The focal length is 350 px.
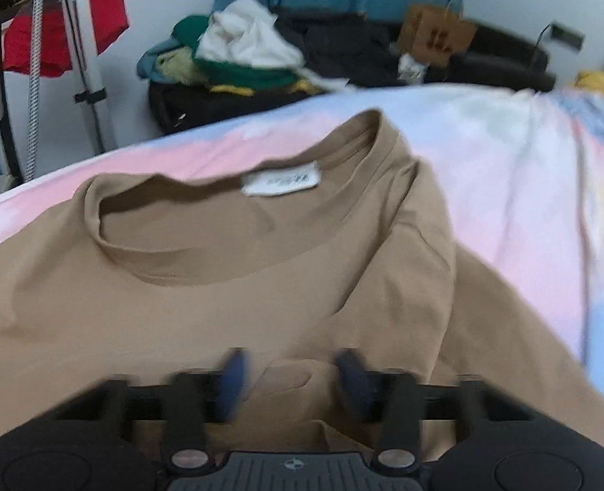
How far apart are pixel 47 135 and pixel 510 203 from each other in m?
1.44

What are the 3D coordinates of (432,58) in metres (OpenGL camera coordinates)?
(0.607, 0.874, -1.393)

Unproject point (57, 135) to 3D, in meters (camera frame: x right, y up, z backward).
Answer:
(-0.924, 0.438, -1.062)

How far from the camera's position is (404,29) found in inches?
55.04

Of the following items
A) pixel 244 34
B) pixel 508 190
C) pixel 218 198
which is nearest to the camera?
pixel 218 198

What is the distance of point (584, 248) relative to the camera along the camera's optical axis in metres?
0.29

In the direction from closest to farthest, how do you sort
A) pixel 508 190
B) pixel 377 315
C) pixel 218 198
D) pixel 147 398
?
pixel 147 398
pixel 377 315
pixel 218 198
pixel 508 190

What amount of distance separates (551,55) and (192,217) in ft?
6.02

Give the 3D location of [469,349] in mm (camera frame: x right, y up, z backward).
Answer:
(96, -58, -179)

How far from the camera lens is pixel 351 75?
3.165 feet

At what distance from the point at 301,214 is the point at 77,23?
82.9 centimetres

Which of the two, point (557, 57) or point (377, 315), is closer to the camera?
point (377, 315)

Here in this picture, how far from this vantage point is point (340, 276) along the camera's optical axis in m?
0.20

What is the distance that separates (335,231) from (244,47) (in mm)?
914

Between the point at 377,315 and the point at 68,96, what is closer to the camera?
the point at 377,315

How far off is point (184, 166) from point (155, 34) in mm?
1157

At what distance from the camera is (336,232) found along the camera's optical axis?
0.23 m

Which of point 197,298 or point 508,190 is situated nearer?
point 197,298

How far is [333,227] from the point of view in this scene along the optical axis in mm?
229

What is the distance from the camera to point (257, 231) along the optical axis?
23.1cm

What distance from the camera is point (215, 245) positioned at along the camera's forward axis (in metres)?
0.22

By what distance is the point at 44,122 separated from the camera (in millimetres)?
1007

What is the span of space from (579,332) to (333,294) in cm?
20.7
